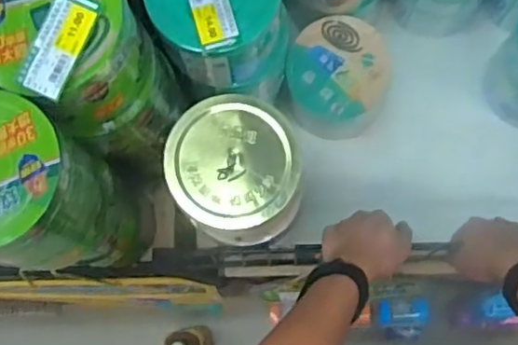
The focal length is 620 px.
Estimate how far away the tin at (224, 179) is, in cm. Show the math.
Edge pixels: (232, 93), (232, 245)
Real size ≈ 16.1 cm
Apparent size = 245 − 93 = 152 px
Depth = focal length × real size ÷ apparent size = 620 × 16.1 ÷ 152 = 65.7 cm
